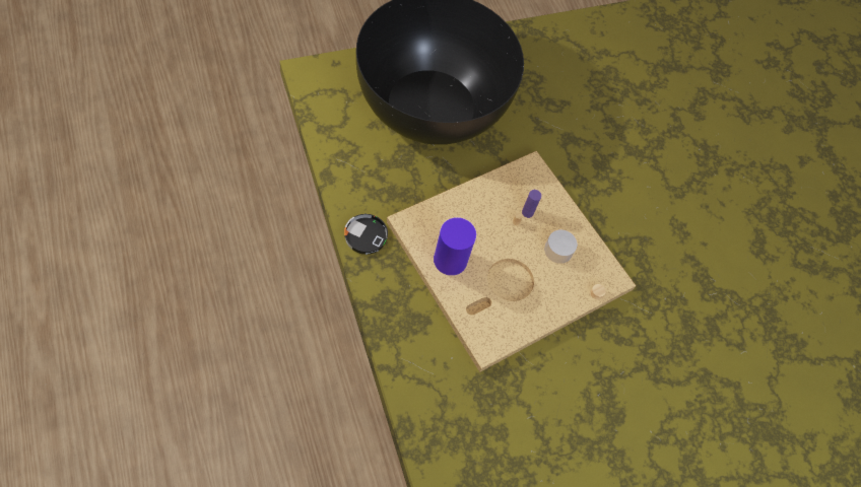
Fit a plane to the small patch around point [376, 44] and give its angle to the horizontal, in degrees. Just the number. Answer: 69
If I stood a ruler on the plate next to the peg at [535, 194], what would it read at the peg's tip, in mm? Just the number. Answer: 41
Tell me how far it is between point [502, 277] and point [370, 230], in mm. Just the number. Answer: 164
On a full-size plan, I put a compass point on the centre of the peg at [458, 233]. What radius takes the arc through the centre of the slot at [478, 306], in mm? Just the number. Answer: 64
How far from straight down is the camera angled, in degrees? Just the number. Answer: 29
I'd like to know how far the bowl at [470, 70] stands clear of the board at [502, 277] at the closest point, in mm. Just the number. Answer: 47
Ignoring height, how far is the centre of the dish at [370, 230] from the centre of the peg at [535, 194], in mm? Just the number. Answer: 196
